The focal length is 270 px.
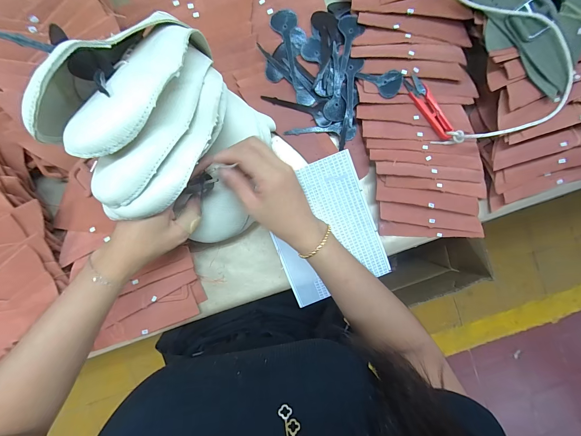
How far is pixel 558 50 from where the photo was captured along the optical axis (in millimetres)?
334

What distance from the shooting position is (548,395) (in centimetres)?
119.2

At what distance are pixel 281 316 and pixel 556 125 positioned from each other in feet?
1.496

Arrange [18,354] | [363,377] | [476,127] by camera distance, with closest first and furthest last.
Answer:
[363,377] → [18,354] → [476,127]

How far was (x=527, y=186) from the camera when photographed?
40.3 centimetres

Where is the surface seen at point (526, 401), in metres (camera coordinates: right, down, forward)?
(1.041, 0.811, 1.188)

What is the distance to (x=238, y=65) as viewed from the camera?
38.4cm

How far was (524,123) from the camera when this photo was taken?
348mm

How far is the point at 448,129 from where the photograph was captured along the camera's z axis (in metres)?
0.375

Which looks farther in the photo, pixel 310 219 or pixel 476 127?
pixel 476 127

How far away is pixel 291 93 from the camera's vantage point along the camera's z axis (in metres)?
0.387

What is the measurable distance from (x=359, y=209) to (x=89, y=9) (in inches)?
16.71

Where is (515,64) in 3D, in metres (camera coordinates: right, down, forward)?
(0.292, -0.200, 0.349)

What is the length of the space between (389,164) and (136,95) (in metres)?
0.313

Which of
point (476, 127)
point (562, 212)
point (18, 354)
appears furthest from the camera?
point (562, 212)

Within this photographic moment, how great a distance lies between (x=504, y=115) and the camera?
358 mm

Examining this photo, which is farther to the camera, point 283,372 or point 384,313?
point 384,313

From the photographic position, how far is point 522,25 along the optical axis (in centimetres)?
33.5

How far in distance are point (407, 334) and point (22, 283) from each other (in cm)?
48.5

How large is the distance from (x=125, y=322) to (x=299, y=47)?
464 millimetres

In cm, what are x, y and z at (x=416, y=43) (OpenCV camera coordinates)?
(17.5, -24.4, 37.5)

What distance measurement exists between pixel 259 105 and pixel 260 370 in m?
0.335

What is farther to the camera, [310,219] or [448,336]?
[448,336]
